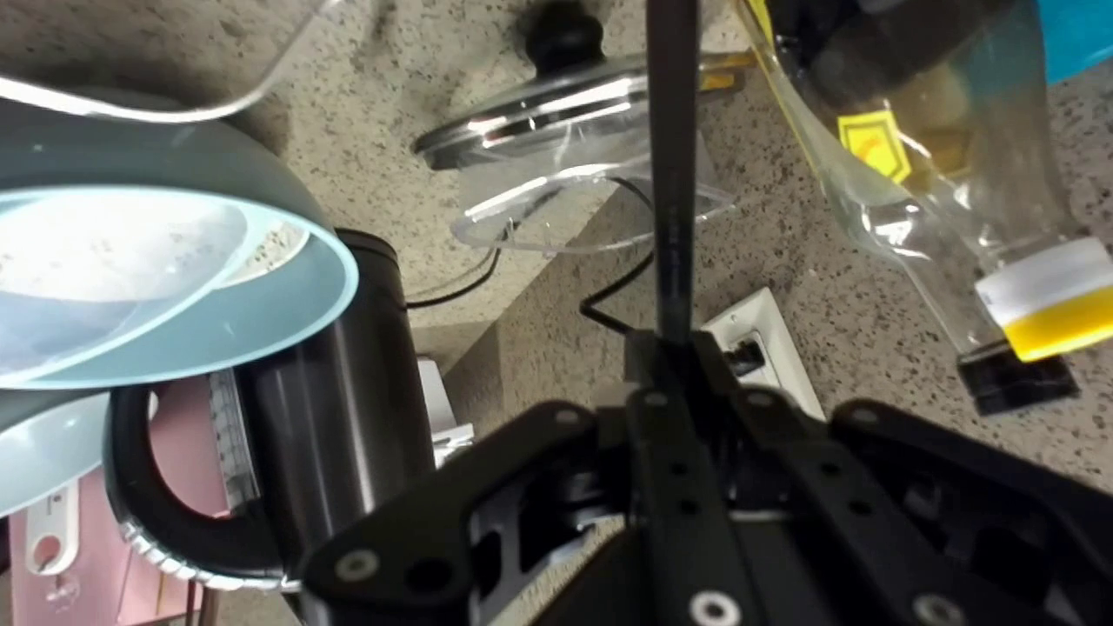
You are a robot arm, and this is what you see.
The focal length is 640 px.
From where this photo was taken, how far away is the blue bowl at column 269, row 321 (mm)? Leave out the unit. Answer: 407
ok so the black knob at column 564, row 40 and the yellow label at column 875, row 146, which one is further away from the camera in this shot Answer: black knob
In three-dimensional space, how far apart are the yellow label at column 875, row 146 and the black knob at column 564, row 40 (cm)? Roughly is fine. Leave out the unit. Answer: 19
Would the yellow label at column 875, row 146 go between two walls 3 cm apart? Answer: yes
